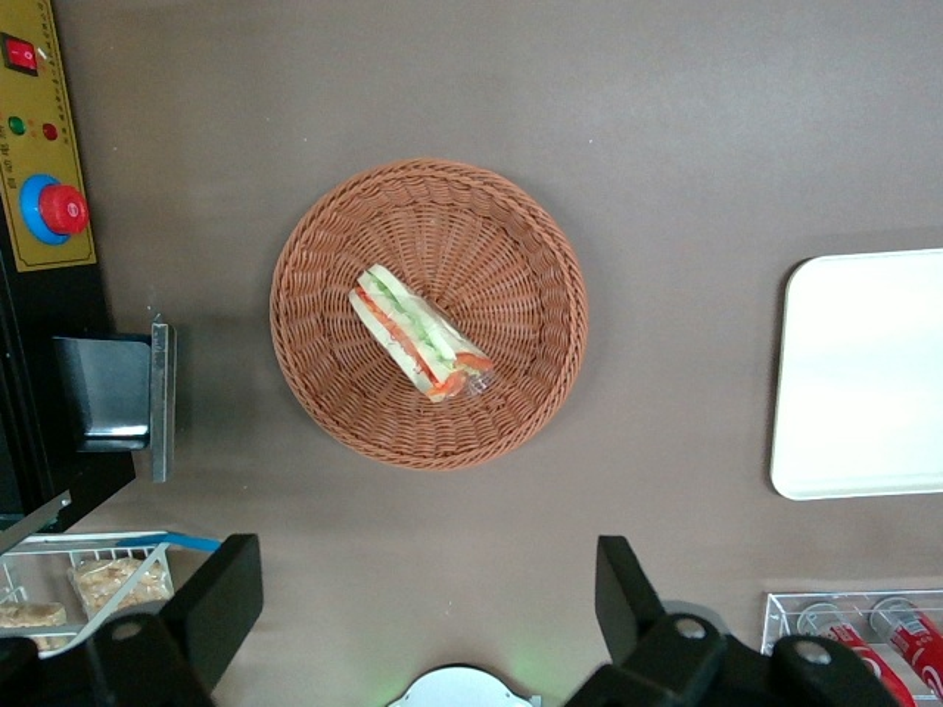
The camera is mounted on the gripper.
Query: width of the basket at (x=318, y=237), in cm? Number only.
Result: 29.2
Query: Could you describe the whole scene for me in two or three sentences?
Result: A wrapped sandwich lies in a round woven basket on a grey surface, with a white tray off to the right. On the left is a black machine with a gold control panel, above a white wire basket holding packaged food. Black gripper parts reach in from the bottom, and red cans sit in a clear container at the lower right.
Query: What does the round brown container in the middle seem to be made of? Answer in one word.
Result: Wicker
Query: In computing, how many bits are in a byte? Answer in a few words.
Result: Eight bits
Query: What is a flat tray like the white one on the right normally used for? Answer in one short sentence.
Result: It is normally used for carrying or serving food and other items.
